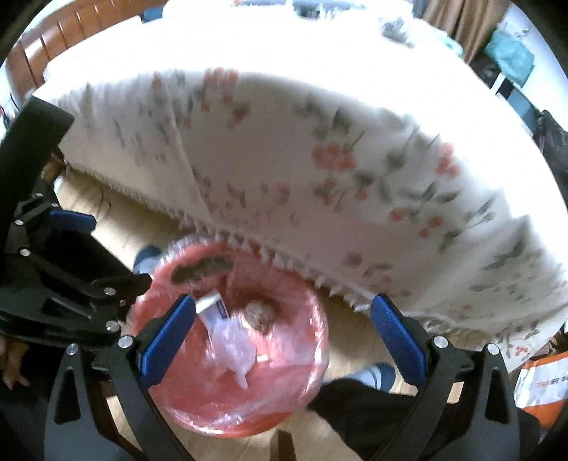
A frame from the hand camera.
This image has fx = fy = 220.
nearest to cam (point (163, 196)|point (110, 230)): point (163, 196)
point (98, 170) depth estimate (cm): 37.7
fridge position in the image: No fridge in this image
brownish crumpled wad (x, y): (261, 314)
